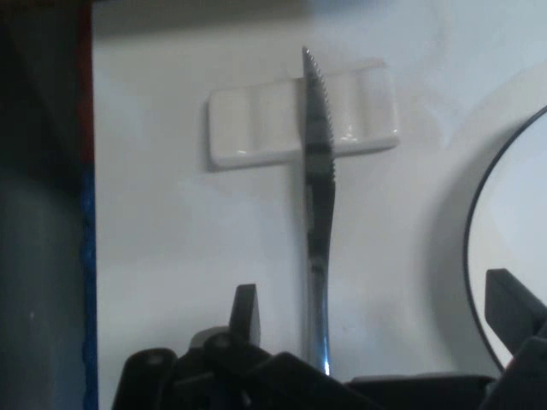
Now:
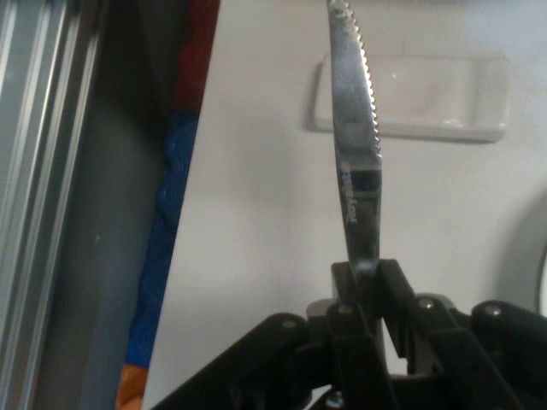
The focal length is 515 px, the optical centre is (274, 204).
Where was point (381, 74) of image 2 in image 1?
[269, 102]
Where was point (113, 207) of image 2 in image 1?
[37, 279]
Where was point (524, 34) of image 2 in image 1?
[398, 37]
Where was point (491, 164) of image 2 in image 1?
[395, 169]
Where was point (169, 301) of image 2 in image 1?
[101, 380]
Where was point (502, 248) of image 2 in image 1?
[423, 249]
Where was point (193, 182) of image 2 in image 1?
[101, 248]
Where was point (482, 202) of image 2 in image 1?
[395, 209]
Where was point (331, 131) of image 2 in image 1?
[233, 166]
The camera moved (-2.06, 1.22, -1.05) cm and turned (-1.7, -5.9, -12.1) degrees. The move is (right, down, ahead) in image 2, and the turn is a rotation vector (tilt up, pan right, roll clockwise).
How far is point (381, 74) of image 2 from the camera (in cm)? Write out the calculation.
In image 1: (269, 102)
Lens distortion: small
Without the rotation = (269, 102) rotated by (1.7, 5.9, 12.1) degrees = (345, 92)
Disparity in x = 345 - 381 = -36 px
Pixels from centre = 345 - 274 = 71 px
Depth = (focal length * move right - pixels from centre * move ahead) / disparity = (515 * (-2.06) - 71 * (-1.05)) / (-36) = (-1060.9 - (-74.55)) / (-36) = -986.35 / (-36) = 27.4 cm
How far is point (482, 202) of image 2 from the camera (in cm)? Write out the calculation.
In image 1: (395, 209)
Lens distortion: small
Without the rotation = (395, 209) rotated by (1.7, 5.9, 12.1) degrees = (450, 225)
Disparity in x = 450 - 482 = -32 px
Pixels from centre = 450 - 274 = 176 px
Depth = (focal length * move right - pixels from centre * move ahead) / disparity = (515 * (-2.06) - 176 * (-1.05)) / (-32) = (-1060.9 - (-184.8)) / (-32) = -876.1 / (-32) = 27.4 cm
